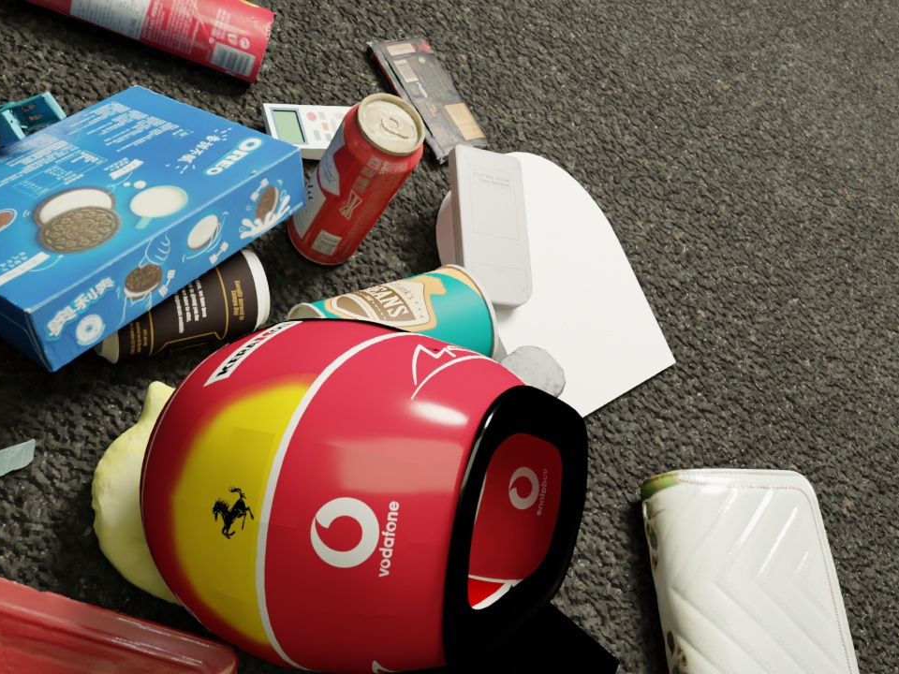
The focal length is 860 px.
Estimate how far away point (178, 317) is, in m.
0.624
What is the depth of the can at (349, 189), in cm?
71.0
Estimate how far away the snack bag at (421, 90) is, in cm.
89.7
